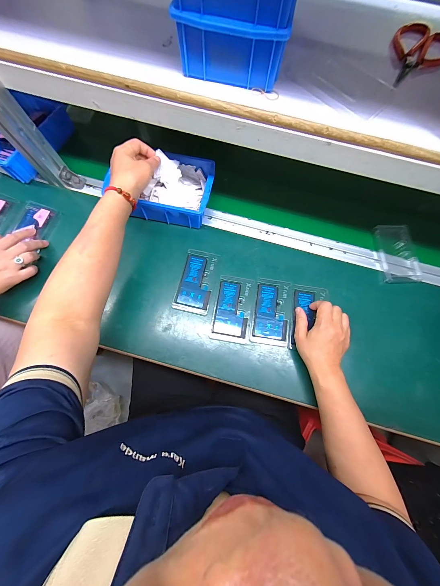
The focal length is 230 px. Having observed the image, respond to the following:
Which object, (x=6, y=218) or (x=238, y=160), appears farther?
(x=238, y=160)

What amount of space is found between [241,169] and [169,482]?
0.691 meters

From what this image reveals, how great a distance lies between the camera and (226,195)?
69.1cm

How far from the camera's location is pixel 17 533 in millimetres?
152

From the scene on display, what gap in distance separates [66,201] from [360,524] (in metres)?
0.686

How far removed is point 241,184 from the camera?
672 mm

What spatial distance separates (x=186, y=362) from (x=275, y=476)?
22.6 centimetres

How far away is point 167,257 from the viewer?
0.482 metres

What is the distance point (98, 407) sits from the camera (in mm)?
940

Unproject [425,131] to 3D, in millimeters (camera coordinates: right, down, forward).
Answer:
(259, -203, 291)

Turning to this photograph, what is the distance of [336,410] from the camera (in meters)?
0.365

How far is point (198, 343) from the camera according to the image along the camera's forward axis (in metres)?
0.434

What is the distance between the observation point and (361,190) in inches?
20.02

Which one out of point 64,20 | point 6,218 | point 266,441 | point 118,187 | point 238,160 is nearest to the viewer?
point 266,441

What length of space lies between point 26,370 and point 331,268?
52.3 cm

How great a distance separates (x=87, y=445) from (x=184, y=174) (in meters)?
0.498

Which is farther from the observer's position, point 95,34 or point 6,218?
point 6,218

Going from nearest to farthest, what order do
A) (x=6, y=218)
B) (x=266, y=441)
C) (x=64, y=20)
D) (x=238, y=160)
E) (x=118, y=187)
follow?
(x=266, y=441) < (x=118, y=187) < (x=64, y=20) < (x=6, y=218) < (x=238, y=160)

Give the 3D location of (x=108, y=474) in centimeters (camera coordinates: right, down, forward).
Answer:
(-9.6, 15.8, 20.2)

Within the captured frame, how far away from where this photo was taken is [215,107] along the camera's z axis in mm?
303

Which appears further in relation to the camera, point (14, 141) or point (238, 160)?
point (238, 160)

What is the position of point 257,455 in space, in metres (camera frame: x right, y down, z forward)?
(0.045, 0.193, 0.276)

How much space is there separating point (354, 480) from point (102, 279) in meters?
0.480
